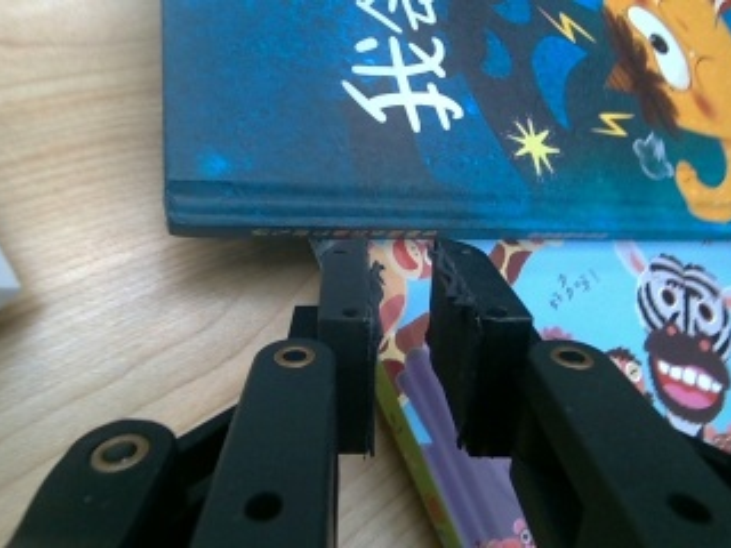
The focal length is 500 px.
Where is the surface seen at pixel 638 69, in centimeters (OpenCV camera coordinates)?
(9.6, -7.2, 17.6)

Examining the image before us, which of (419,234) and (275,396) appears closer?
(275,396)

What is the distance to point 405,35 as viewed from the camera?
143 mm

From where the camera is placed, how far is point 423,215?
0.416 ft

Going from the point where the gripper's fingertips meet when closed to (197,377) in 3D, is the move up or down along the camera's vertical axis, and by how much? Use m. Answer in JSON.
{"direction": "down", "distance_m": 0.019}

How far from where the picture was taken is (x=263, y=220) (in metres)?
0.113

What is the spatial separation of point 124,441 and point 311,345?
2.8 cm

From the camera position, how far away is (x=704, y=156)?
0.569ft

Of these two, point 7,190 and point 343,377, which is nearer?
point 343,377

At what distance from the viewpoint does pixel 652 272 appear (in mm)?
159

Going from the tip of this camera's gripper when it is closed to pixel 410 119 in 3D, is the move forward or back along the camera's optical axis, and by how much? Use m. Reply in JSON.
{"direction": "forward", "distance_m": 0.021}

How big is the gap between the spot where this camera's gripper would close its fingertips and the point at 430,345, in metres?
0.012

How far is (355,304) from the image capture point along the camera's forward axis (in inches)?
3.14

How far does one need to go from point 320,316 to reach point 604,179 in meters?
0.115

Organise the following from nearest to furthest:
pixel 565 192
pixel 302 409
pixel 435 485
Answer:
pixel 302 409 < pixel 435 485 < pixel 565 192

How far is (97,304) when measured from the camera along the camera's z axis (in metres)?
0.118

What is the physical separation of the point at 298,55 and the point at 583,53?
0.101 meters

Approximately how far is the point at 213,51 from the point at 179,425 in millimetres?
91

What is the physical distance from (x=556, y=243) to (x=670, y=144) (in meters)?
0.061

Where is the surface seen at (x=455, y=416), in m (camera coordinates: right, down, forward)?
(0.016, 0.025, 0.086)

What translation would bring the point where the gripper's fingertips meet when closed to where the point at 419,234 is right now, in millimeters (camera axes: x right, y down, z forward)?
(7, -17, 15)

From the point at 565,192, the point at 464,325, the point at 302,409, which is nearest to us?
the point at 302,409

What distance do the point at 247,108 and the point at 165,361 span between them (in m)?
0.065

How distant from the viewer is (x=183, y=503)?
61 millimetres

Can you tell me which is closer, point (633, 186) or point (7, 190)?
point (7, 190)

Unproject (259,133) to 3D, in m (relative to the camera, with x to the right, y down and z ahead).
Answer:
(-0.025, -0.033, 0.117)

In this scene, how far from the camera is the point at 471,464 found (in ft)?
0.387
